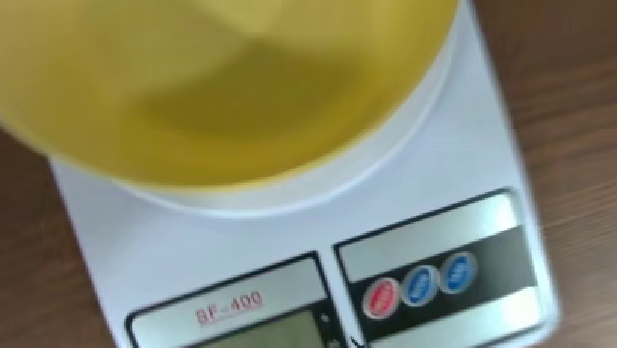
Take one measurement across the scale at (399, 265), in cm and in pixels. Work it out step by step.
Actual size ≈ 15.3 cm
Opposite edges: (108, 320), (520, 162)
Size in the image = √((520 − 108)² + (320 − 162)²) = 441 px
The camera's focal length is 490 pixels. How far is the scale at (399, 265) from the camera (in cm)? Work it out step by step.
Depth = focal length × actual size / size in the image = 490 × 15.3 / 441 = 17.0 cm
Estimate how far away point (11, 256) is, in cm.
18.0
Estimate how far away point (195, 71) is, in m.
0.148
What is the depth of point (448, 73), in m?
0.174
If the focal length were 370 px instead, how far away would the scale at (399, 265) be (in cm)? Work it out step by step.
Depth = focal length × actual size / size in the image = 370 × 15.3 / 441 = 12.8 cm
